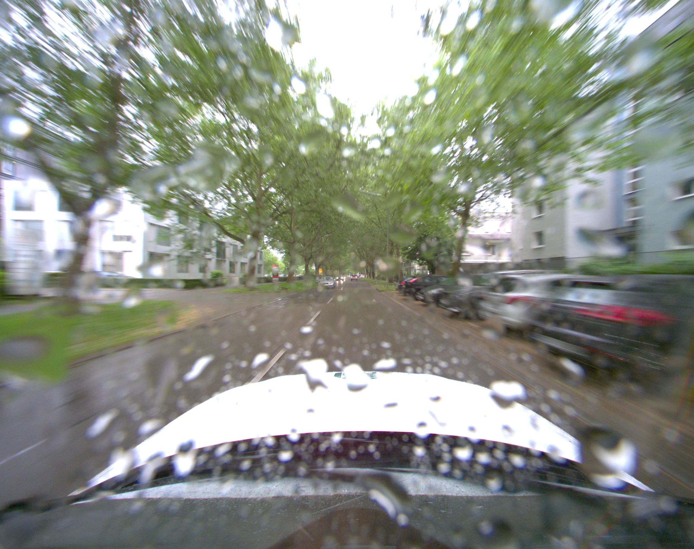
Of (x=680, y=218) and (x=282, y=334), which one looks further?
(x=680, y=218)

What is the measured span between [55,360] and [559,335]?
8564mm

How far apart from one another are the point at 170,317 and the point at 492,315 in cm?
1030

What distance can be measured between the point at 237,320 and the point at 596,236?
84.2 ft

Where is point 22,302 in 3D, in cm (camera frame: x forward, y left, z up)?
(1127, 1432, -127)

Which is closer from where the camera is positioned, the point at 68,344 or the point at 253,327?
the point at 68,344

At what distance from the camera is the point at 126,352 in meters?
6.11

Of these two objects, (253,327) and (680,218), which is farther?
(680,218)

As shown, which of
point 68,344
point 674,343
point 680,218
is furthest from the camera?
point 680,218

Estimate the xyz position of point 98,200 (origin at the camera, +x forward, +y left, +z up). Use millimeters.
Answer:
(8590, 8397, 2353)

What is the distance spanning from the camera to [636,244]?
18597mm

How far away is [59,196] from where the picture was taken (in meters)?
8.25

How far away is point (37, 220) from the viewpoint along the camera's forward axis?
29851 mm

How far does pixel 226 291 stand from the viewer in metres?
20.6

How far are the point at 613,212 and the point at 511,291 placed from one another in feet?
72.8

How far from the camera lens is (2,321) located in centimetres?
734

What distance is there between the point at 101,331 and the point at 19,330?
65.5 inches

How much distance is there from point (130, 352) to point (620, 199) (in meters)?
29.7

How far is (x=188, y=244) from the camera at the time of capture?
29372 millimetres

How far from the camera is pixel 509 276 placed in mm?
6464

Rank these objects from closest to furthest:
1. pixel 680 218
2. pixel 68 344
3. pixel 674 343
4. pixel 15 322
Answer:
1. pixel 674 343
2. pixel 68 344
3. pixel 15 322
4. pixel 680 218

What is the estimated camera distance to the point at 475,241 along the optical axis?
38094mm

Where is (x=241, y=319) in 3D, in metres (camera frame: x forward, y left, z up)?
(9.79, 4.17, -1.72)
